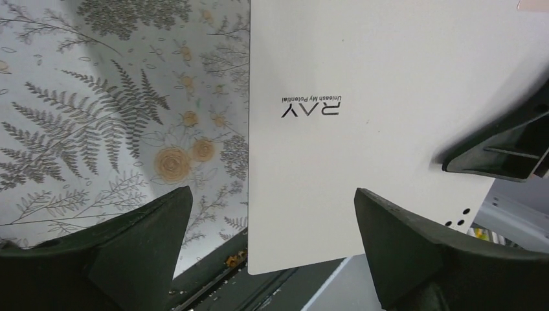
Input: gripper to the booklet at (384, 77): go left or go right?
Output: right
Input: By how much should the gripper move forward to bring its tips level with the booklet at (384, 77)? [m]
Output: 0.071 m
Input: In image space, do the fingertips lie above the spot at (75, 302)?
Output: yes
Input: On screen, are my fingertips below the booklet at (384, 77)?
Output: yes
